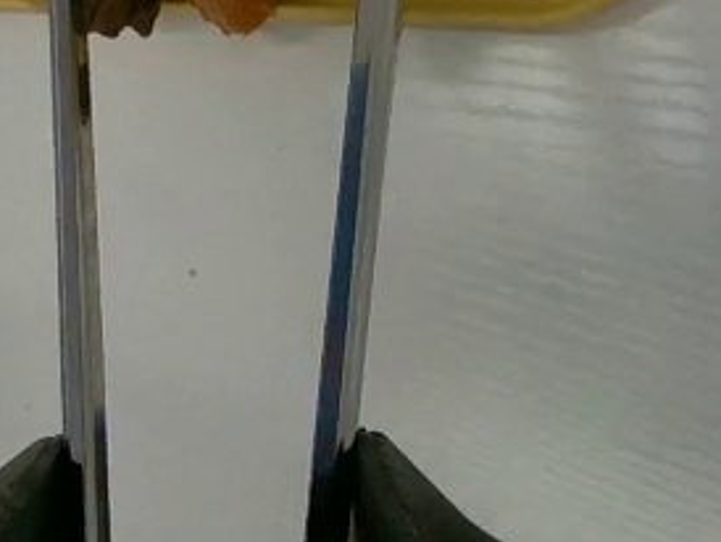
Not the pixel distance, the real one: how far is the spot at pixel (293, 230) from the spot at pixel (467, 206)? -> 54 millimetres.
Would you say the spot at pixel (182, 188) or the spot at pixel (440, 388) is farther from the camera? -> The spot at pixel (182, 188).
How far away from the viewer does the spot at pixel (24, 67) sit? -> 353 millimetres.
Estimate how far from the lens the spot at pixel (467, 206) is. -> 268 millimetres.
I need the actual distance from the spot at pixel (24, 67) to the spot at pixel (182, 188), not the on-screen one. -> 84 millimetres.
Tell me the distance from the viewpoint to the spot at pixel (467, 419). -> 273 millimetres.
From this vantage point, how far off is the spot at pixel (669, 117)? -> 240 millimetres.
